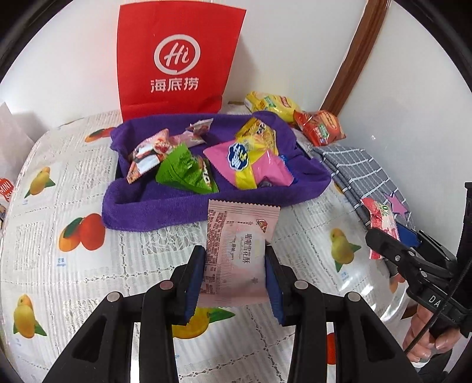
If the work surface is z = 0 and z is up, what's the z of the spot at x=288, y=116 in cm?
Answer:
2.5 centimeters
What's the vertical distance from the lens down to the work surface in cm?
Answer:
19.8 centimeters
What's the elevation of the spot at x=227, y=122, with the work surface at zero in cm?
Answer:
2.3 centimeters
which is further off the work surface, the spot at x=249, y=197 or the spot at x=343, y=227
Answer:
the spot at x=249, y=197
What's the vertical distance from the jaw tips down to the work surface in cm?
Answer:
7.6 centimeters
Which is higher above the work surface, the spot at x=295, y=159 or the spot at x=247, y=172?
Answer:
the spot at x=247, y=172
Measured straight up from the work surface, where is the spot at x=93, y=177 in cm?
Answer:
0.0 centimeters
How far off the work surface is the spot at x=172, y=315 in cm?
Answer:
11.5 centimeters
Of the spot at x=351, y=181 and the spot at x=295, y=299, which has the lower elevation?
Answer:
the spot at x=351, y=181
